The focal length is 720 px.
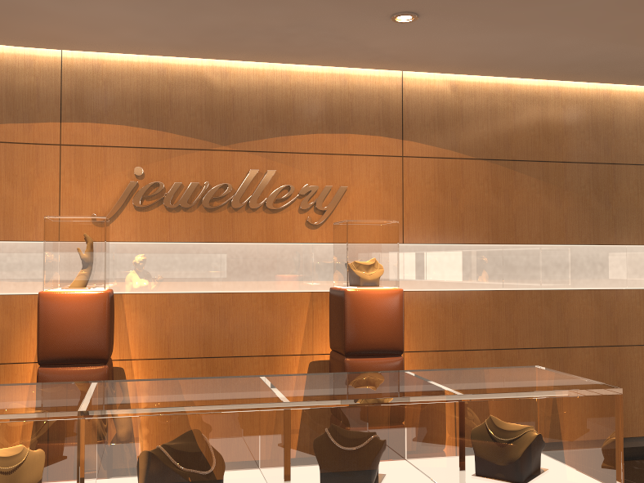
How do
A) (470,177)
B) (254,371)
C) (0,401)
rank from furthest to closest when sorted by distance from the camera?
(470,177) > (254,371) > (0,401)

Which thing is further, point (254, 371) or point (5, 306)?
point (254, 371)

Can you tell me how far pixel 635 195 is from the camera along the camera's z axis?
6719 millimetres

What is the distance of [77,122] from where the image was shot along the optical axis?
5598 millimetres

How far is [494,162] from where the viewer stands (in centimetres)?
640

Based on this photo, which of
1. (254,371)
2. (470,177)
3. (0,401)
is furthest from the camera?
(470,177)

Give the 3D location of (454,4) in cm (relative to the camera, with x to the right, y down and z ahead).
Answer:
(84, -149, 456)

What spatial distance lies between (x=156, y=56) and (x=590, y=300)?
4.33 m

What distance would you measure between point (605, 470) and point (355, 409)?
98cm

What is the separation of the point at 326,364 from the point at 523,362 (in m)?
1.79

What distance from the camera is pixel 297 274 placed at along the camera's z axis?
5.97m

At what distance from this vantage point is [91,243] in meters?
4.86

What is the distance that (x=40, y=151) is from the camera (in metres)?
5.53

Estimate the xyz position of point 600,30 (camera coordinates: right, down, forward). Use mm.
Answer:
(1947, -1476, 5080)

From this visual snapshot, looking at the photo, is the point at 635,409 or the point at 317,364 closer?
the point at 317,364

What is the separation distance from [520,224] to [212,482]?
15.5 feet

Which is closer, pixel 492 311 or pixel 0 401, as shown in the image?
pixel 0 401

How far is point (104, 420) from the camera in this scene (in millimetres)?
2257

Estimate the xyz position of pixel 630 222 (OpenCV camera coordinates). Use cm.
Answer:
(284, -17, 670)

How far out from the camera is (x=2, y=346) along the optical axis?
5405 mm

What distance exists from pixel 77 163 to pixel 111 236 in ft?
2.05

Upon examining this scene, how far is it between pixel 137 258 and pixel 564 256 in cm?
372

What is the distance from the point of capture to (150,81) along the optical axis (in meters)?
5.74
